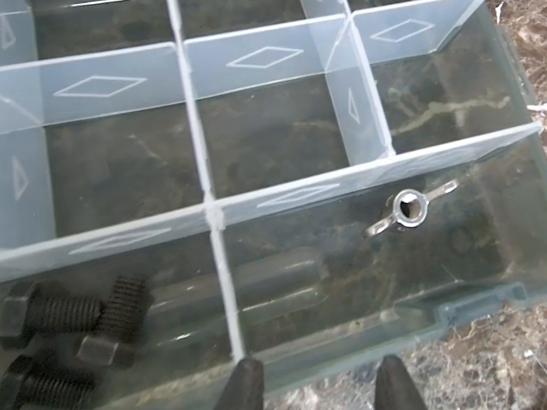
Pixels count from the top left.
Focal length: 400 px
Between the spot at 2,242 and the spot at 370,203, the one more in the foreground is the spot at 2,242.
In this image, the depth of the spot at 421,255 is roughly 206 millimeters.
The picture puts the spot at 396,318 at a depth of 199 millimeters.
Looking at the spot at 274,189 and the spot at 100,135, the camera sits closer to the spot at 274,189.
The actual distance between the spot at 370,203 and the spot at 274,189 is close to 77 millimeters.
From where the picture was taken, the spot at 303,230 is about 204 millimeters away.
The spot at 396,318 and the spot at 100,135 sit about 168 millimeters from each other.
